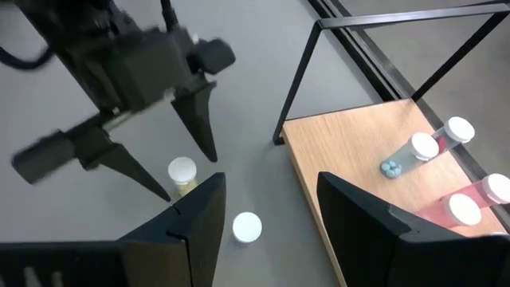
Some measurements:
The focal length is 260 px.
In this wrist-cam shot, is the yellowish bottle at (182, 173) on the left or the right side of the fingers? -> Left, no doubt.
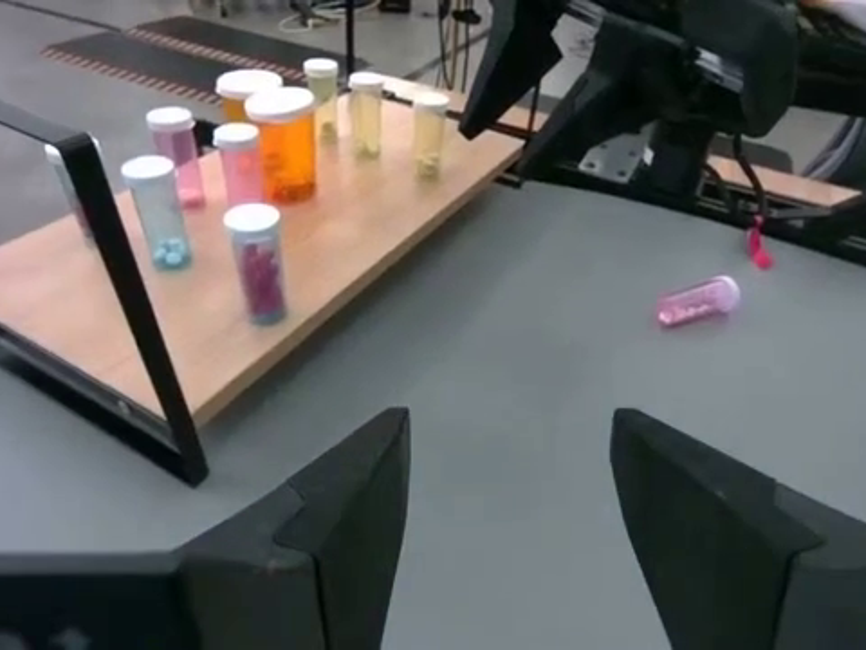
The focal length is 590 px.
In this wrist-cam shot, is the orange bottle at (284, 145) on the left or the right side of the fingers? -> Left, no doubt.
